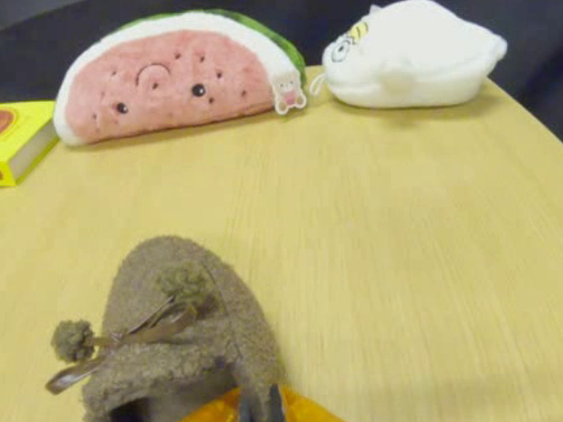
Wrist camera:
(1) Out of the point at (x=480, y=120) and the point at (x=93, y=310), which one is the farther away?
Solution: the point at (x=480, y=120)
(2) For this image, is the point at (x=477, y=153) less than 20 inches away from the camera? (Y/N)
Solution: Y
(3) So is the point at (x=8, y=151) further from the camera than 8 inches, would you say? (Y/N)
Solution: Y
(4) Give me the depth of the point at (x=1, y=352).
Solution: roughly 9.4 inches
